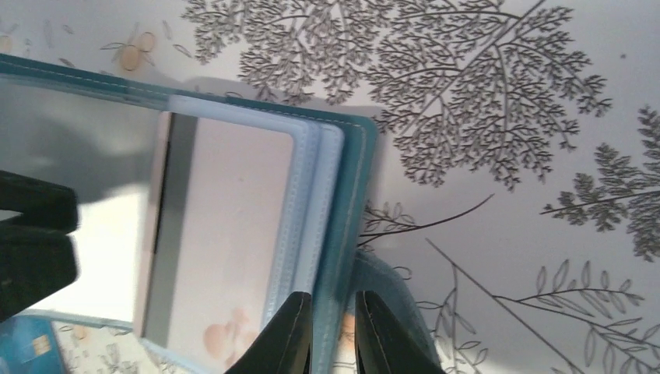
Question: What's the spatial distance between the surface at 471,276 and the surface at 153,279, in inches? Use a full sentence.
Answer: The 3D distance between the surface at 471,276 and the surface at 153,279 comes to 4.3 in.

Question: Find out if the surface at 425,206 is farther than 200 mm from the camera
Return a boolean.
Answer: False

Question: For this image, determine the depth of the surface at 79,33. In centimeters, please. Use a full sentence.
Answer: The camera is separated from the surface at 79,33 by 15.0 cm.

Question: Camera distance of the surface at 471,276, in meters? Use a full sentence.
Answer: Relative to the camera, the surface at 471,276 sits at a depth of 0.097 m.

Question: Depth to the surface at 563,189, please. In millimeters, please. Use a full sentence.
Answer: The estimated depth of the surface at 563,189 from the camera is 88 mm.

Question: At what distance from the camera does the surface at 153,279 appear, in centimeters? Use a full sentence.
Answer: The depth of the surface at 153,279 is 12.3 cm.

